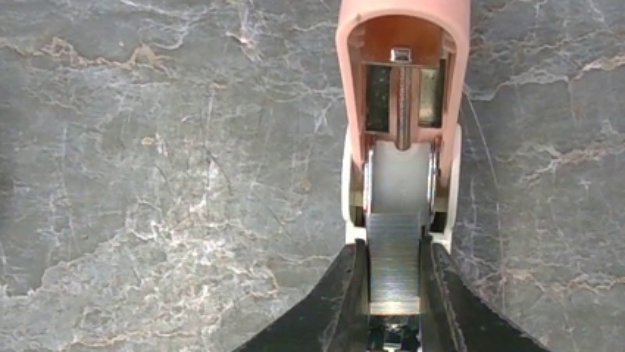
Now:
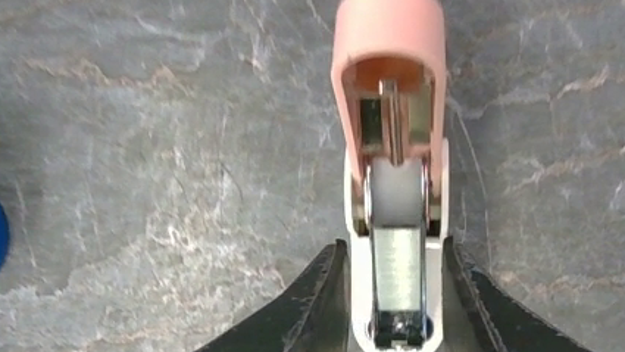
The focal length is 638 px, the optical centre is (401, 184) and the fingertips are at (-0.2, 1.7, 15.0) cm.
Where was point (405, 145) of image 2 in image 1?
[413, 126]
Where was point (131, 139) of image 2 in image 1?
[109, 124]
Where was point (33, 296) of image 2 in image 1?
[3, 296]
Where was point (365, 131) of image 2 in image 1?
[370, 109]
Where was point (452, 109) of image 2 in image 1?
[460, 91]
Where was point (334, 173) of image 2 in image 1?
[331, 161]
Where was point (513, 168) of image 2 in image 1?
[528, 156]
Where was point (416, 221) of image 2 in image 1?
[421, 213]
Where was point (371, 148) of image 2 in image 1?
[374, 130]
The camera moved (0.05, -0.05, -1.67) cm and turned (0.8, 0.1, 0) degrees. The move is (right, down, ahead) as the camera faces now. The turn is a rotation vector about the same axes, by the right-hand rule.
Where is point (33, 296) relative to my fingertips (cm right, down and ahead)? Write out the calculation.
Match in image 1: (3, 296)
Lens distortion: small
With the camera's turn undone = (3, 296) rotated by (-0.8, -0.1, 0) degrees = (0, 305)
Disparity in x = 0 − 33 = -33 px
Pixels from centre = 0 − 401 = -401 px
Depth = (focal length × move right − pixels from centre × move ahead) / disparity = (638 × 0.05 − (-401) × (-1.67)) / (-33) = (31.9 − 669.67) / (-33) = -637.77 / (-33) = 19.3 cm
Right of the camera = (x − centre x) × depth / focal length = (33 − 401) × 19.3 / 638 = -11.1 cm
Down from the camera = (y − centre y) × depth / focal length = (296 − 184) × 19.3 / 638 = 3.4 cm
From the fingertips = (right, down, depth) − fingertips = (-11.1, 3.4, 19.3) − (-0.2, 1.7, 15.0) = (-10.9, 1.7, 4.3) cm
Between the fingers? no
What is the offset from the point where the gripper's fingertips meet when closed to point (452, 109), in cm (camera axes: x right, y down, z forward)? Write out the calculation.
Match in image 1: (460, 91)
Lens distortion: small
With the camera's turn undone = (460, 91) rotated by (-0.8, -0.1, 0) degrees = (459, 100)
Disparity in y = 100 − 109 = -9 px, too small to triangulate
Estimated depth ≈ 18.5 cm
Right of the camera = (x − centre x) × depth / focal length = (452 − 401) × 18.5 / 638 = 1.5 cm
Down from the camera = (y − centre y) × depth / focal length = (109 − 184) × 18.5 / 638 = -2.2 cm
From the fingertips = (right, down, depth) − fingertips = (1.5, -2.2, 18.5) − (-0.2, 1.7, 15.0) = (1.7, -3.9, 3.5) cm
Between the fingers? no
